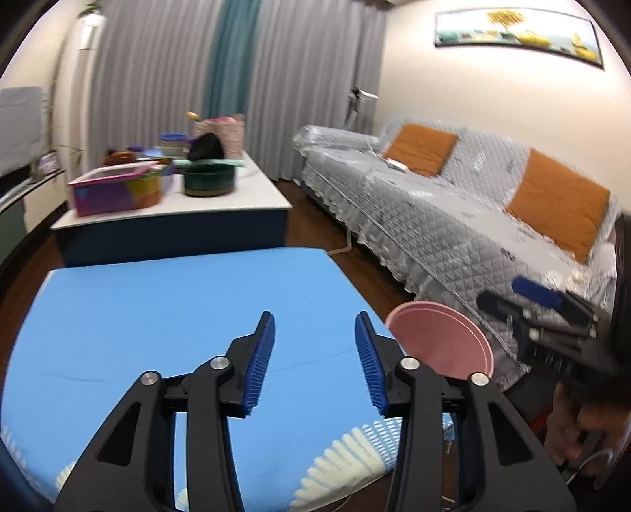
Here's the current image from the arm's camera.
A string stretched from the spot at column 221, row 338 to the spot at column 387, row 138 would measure 206 cm.
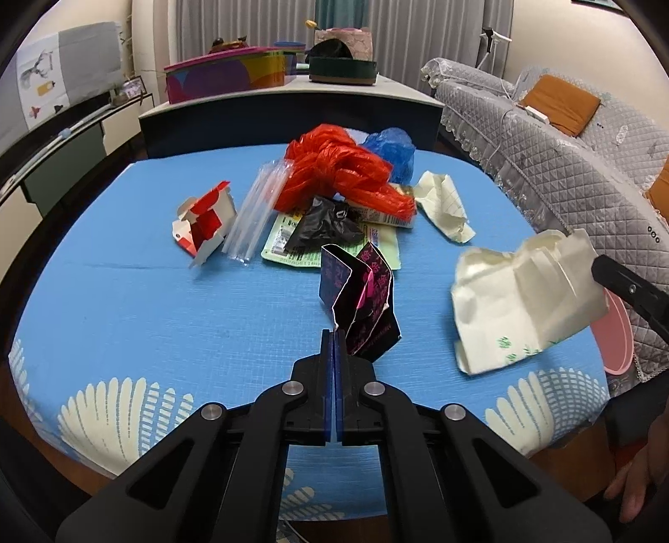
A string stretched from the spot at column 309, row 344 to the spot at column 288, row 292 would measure 5 cm.
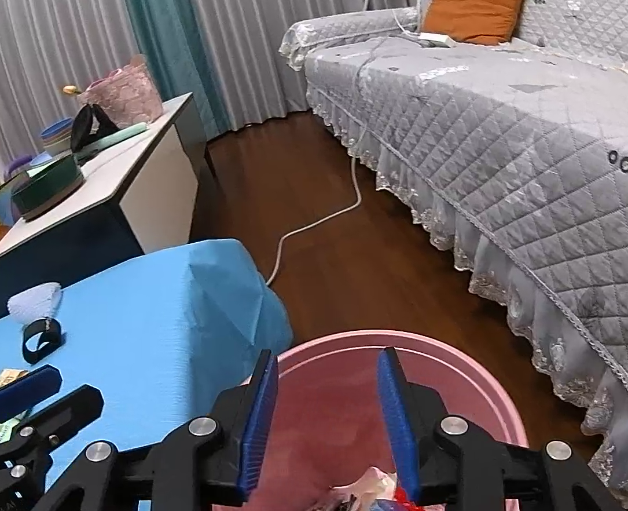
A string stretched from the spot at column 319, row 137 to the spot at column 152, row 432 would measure 163 cm.
